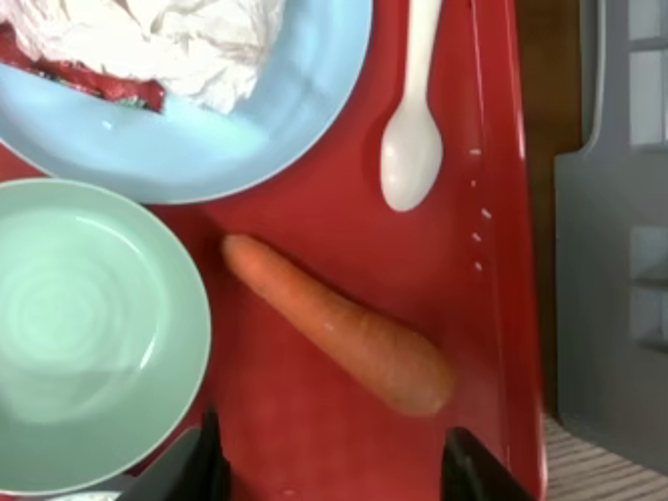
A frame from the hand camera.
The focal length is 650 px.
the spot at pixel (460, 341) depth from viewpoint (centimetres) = 35.1
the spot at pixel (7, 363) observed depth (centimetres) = 27.8
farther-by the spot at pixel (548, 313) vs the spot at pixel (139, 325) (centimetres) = 8.3
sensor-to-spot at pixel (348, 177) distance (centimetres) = 32.0
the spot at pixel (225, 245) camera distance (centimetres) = 29.5
